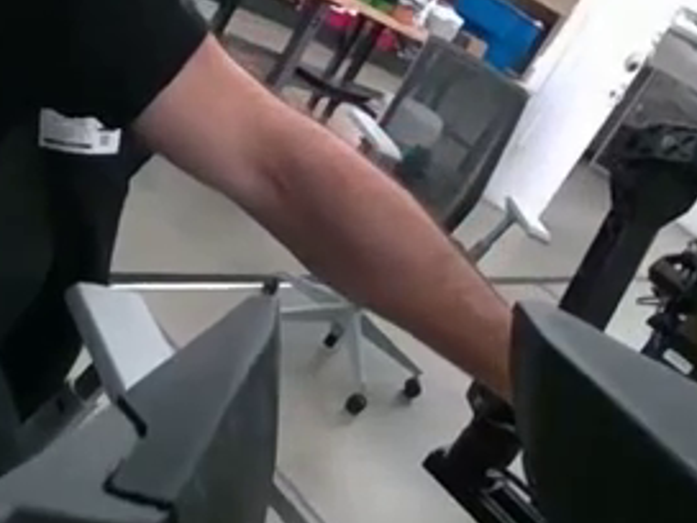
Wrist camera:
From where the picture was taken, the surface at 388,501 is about 241 centimetres away.
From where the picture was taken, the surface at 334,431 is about 257 centimetres away.
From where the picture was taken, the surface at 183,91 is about 56 centimetres away.
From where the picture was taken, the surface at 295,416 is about 253 centimetres away.
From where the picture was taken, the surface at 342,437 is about 256 centimetres away.
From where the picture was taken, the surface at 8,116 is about 56 centimetres away.
